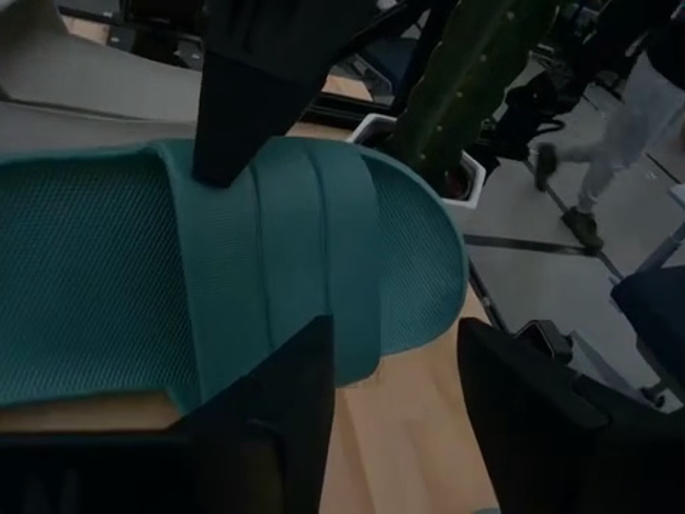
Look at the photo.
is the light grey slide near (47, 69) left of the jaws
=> yes
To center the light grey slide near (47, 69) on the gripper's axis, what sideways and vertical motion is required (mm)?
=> 197 left and 70 up
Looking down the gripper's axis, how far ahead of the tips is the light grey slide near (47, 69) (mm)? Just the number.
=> 203
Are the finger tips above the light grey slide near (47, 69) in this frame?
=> no
